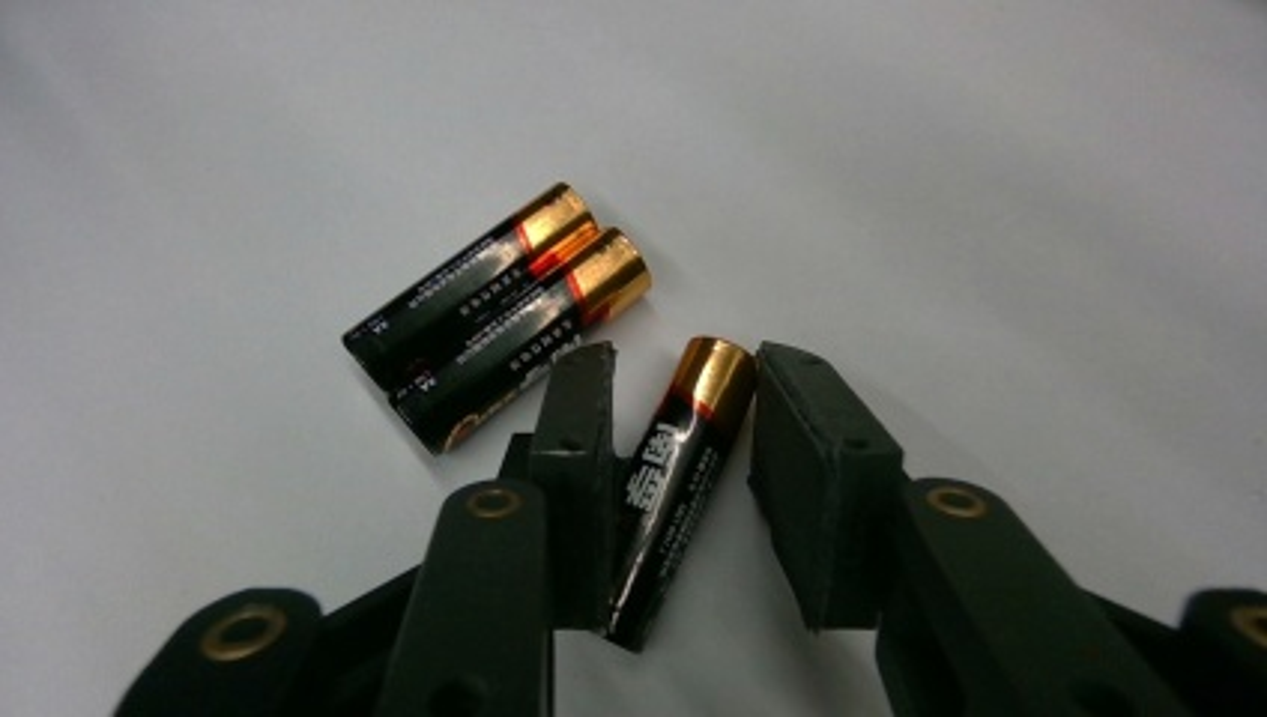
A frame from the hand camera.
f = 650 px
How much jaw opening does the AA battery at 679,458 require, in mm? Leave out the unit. 14
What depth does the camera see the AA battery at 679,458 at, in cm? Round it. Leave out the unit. 11
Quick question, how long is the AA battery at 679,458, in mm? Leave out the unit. 48
